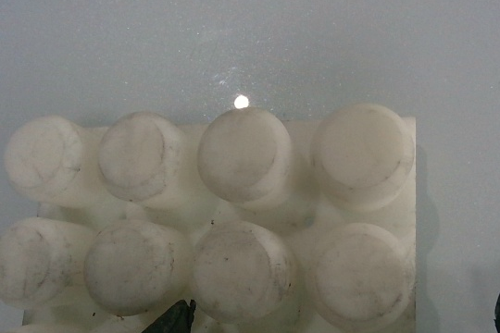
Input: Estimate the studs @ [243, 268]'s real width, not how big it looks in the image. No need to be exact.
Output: 27 mm
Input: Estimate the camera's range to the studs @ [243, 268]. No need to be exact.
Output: 93 mm
